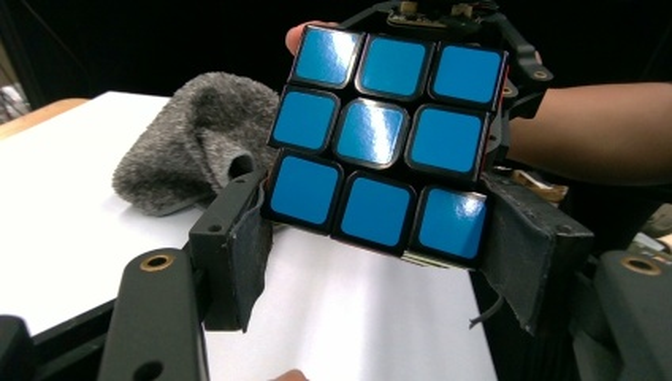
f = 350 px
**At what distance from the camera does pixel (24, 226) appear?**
Approximately 27.7 centimetres.

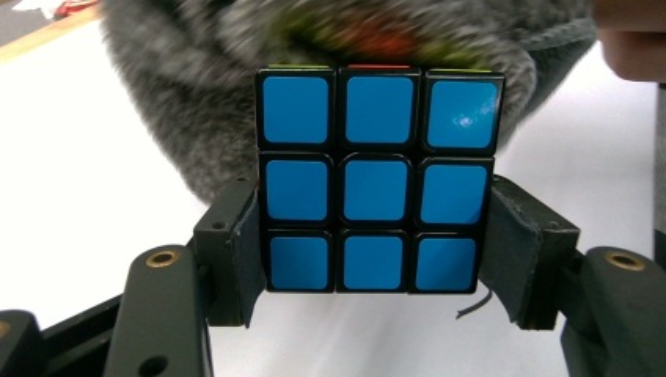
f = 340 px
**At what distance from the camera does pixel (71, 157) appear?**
Approximately 23.4 centimetres.

